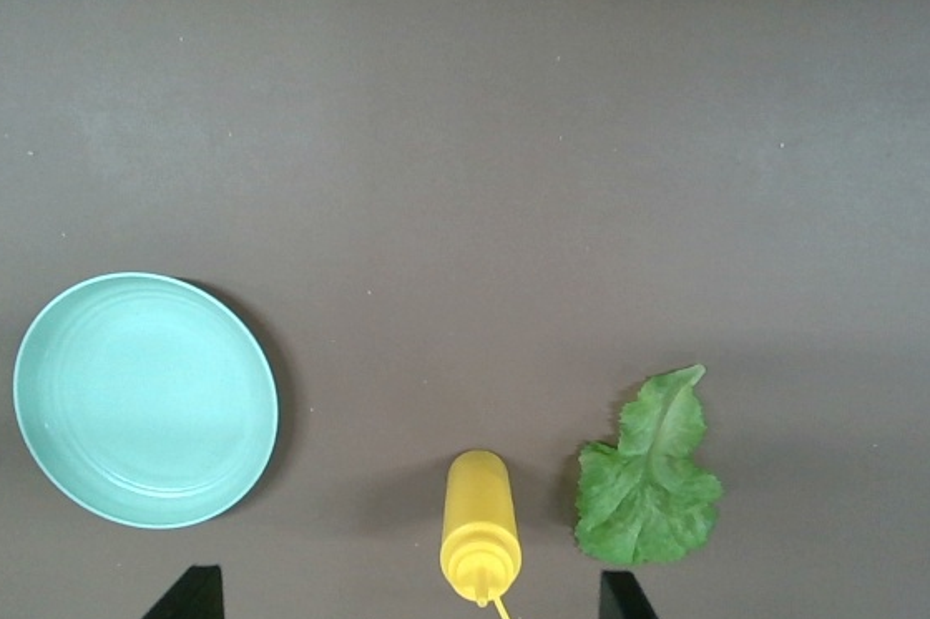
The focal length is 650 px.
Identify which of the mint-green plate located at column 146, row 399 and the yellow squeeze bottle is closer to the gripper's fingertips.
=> The yellow squeeze bottle
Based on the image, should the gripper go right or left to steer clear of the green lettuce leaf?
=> Left
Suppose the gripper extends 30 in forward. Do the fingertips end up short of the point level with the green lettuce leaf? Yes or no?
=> No
